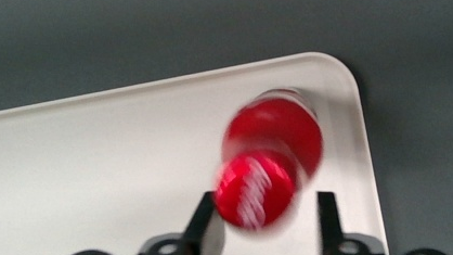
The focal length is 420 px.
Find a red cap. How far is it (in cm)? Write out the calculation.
Position in the image: (257, 183)
Edge pixels: (216, 189), (296, 189)
Apparent span = 296 - 216 = 80 px
True span ≈ 2.7 cm
Distance = focal length · true span / apparent span = 420 · 2.7 / 80 = 14.2 cm
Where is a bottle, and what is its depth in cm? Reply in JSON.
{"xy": [271, 140], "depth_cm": 16.4}
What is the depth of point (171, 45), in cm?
33.5
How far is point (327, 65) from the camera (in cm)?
31.8
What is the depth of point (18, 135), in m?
0.340
